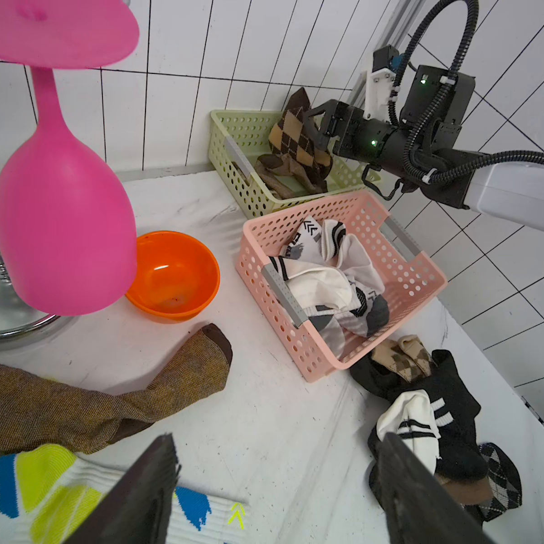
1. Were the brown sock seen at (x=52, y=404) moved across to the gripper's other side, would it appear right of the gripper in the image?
yes
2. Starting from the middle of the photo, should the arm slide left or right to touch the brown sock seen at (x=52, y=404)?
left
